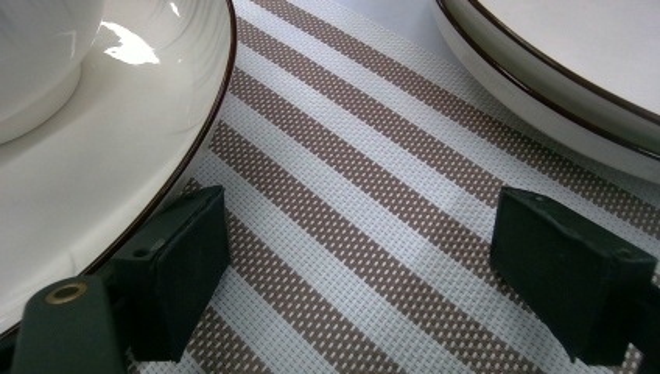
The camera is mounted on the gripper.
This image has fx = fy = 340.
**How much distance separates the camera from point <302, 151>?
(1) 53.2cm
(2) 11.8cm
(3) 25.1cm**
(2)

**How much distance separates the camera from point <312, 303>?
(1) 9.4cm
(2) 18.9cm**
(1)

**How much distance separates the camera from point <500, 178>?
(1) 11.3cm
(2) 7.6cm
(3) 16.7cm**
(1)

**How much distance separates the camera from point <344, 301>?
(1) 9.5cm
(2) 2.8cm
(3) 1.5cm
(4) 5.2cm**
(1)

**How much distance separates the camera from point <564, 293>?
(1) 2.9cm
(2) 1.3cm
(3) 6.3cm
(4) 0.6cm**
(3)

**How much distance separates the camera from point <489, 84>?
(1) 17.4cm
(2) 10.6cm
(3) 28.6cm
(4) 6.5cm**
(2)

